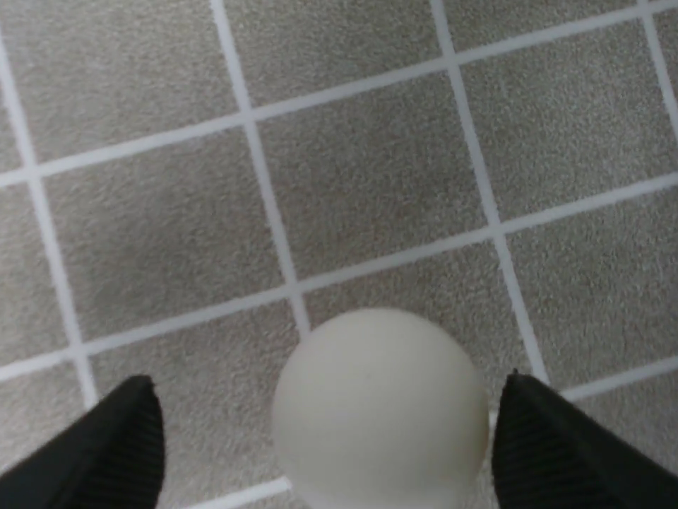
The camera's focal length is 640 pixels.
Along the viewing direction, how far away is the surface at [660, 431]?
A: 145 millimeters
B: 75 millimeters
Answer: A: 145 millimeters
How far does the camera sit from the surface at [15, 218]?
A: 135 millimeters
B: 219 millimeters
C: 354 millimeters
Answer: A: 135 millimeters
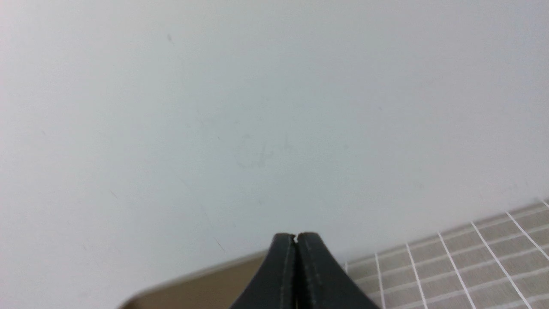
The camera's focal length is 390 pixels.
Along the viewing direction, how far away is the surface at [485, 189]?
A: 550 millimeters
B: 289 millimeters
C: 80 millimeters
D: 152 millimeters
Answer: A: 550 millimeters
How far does the camera sit from the surface at [18, 200]?
A: 83 millimeters
B: 165 millimeters
C: 650 millimeters
D: 327 millimeters
Answer: C: 650 millimeters
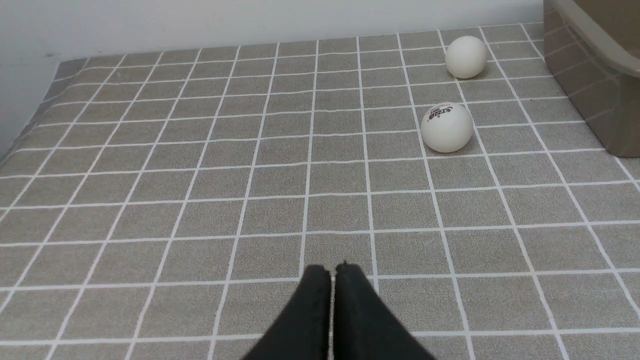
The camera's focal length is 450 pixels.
Along the viewing direction, how far away is the surface at [3, 325]?
A: 541 millimeters
B: 71 millimeters
C: 275 millimeters
D: 139 millimeters
Answer: C: 275 millimeters
How far does the camera sit from the surface at [126, 284]?
A: 293 millimeters
B: 138 millimeters
Answer: A: 293 millimeters
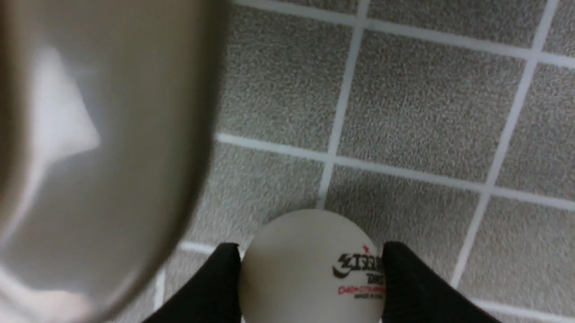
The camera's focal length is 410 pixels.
Along the viewing direction, how far away is the surface at [536, 63]?
A: 242 millimeters
B: 111 millimeters
Answer: B: 111 millimeters
How far does the camera sit from the surface at [551, 227]?
A: 463 millimeters
B: 125 millimeters
C: 240 millimeters
D: 891 millimeters
Answer: B: 125 millimeters
